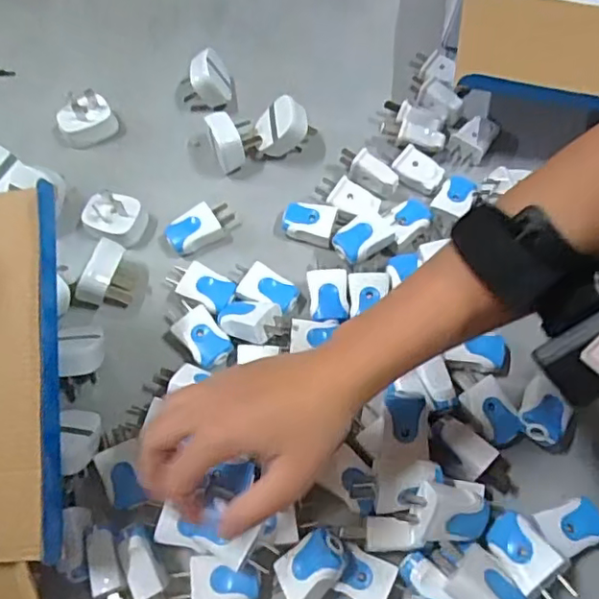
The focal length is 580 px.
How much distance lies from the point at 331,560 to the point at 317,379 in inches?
4.99

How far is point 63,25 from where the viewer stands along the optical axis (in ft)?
1.907

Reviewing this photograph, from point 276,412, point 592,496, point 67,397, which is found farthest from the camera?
point 67,397

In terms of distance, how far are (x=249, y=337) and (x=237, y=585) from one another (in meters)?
0.164

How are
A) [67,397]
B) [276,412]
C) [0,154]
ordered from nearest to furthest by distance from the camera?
[276,412], [67,397], [0,154]

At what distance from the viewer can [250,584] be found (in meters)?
0.361

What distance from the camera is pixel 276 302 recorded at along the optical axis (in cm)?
44.9

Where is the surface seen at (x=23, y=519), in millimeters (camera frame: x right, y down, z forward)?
(-154, 123, 322)

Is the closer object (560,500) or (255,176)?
(560,500)

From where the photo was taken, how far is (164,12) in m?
0.599

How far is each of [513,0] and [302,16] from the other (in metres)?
0.230

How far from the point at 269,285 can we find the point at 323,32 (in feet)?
1.095

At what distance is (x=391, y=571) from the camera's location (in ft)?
1.189

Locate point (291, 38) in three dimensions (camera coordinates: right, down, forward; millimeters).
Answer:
(-9, -281, 625)

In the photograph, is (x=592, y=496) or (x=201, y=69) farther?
(x=201, y=69)

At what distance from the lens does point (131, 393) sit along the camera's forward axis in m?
0.435

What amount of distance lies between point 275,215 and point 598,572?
35.0cm

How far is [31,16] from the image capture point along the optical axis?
1.945ft

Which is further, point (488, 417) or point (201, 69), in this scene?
point (201, 69)

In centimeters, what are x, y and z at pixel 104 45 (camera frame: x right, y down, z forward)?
(-19.4, -25.2, 57.5)

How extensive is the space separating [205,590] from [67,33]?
526 mm

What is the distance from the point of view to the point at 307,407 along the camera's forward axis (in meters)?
0.287

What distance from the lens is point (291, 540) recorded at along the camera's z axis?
0.371m
